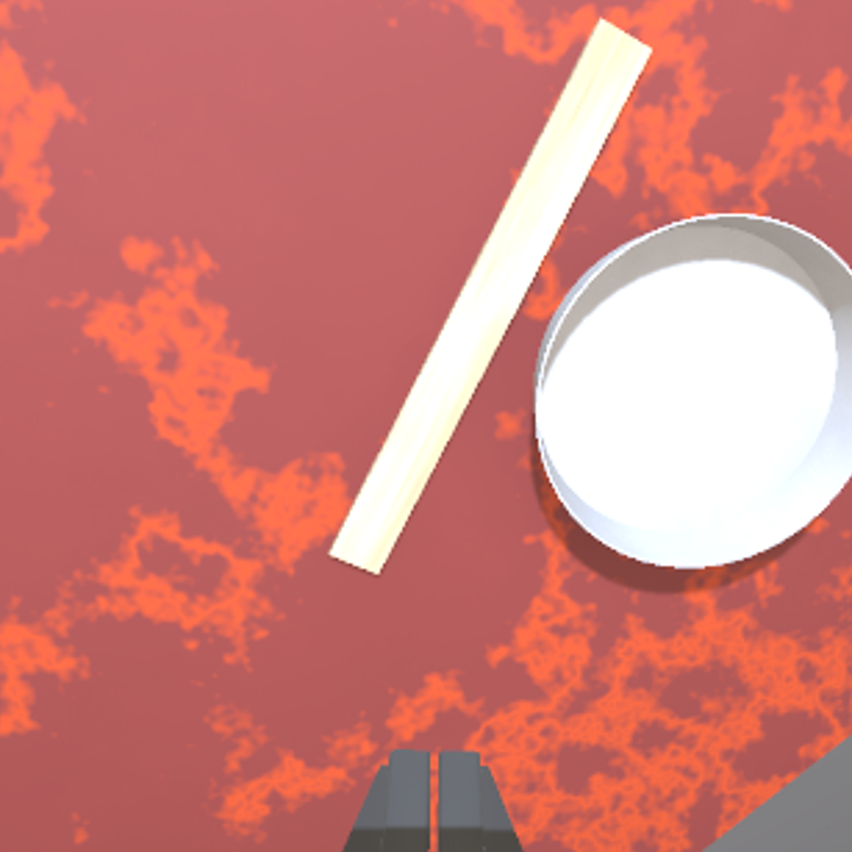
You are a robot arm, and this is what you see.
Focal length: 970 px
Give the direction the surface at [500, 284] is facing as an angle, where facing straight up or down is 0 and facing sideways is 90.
0 deg
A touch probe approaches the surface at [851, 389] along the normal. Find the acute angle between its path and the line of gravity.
78 deg
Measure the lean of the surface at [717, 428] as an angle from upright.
90 deg
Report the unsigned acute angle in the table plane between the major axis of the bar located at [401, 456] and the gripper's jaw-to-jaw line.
64 deg
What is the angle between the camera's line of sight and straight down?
17 deg
